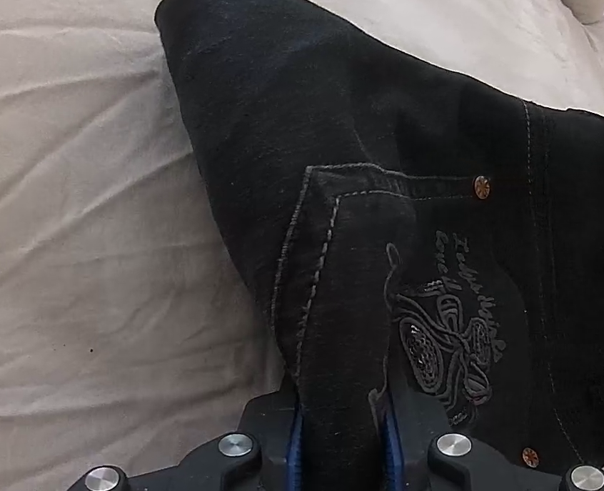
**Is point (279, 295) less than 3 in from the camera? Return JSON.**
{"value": false}

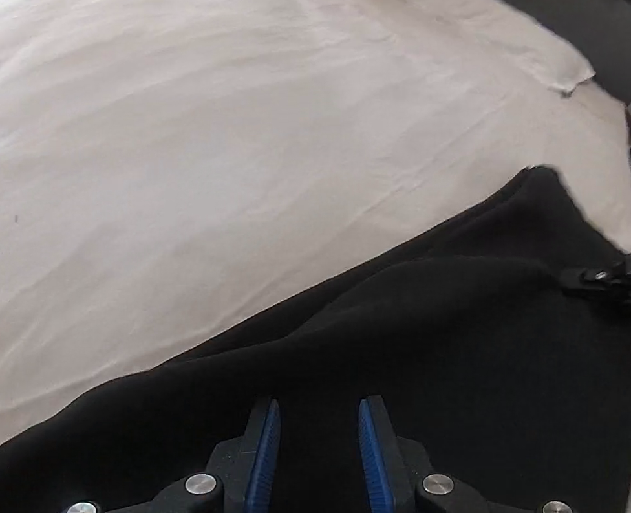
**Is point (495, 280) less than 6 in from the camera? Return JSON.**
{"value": false}

